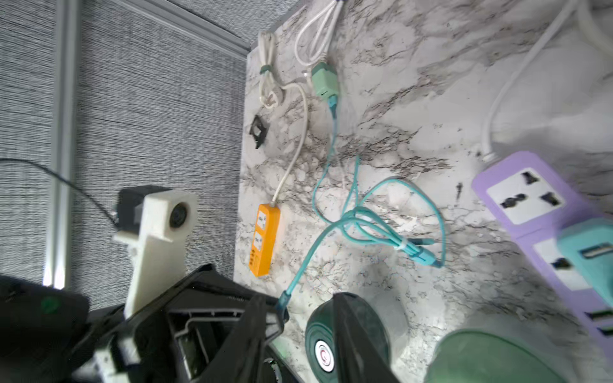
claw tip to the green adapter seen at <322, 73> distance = 13.4 inches
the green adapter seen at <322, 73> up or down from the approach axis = up
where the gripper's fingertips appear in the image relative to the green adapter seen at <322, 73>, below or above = below
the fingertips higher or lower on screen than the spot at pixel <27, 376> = higher
